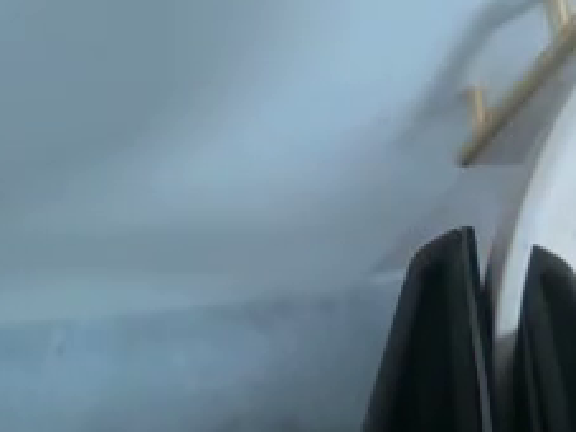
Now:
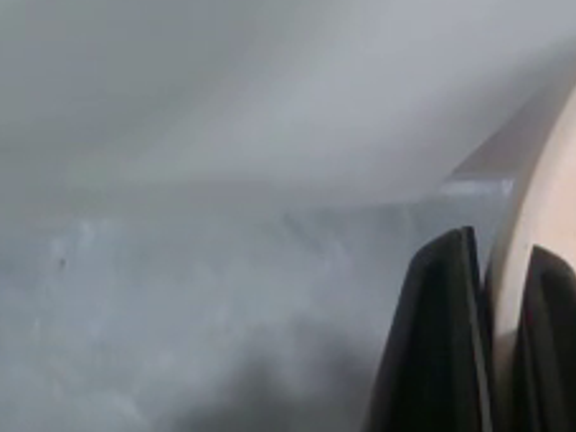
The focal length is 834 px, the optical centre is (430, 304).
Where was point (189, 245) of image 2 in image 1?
[167, 329]
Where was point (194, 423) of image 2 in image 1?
out of view
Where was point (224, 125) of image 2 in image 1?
[193, 255]
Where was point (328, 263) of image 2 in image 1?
[283, 341]
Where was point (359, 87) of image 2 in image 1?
[288, 230]
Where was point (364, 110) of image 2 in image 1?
[295, 241]
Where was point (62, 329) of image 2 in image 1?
[62, 400]
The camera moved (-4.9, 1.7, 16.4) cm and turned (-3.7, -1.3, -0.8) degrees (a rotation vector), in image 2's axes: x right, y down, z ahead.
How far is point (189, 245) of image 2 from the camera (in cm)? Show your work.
Same point in image 1: (167, 329)
Lens distortion: small
Without the rotation = (167, 329) rotated by (3.7, 1.3, 0.8) degrees = (188, 272)
Shift in y = 272 - 245 = 27 px
Pixels from centre = 272 - 304 = -32 px
Depth = (focal length * move down - pixels from centre * move ahead) / shift = (834 * 1.7 - (-32) * 16.4) / 27 = (1417.8 - (-524.8)) / 27 = 1942.6 / 27 = 71.9 cm
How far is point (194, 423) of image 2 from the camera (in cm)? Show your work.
Same point in image 1: out of view, so can't triangulate
Depth by eye ≈ 71.8 cm
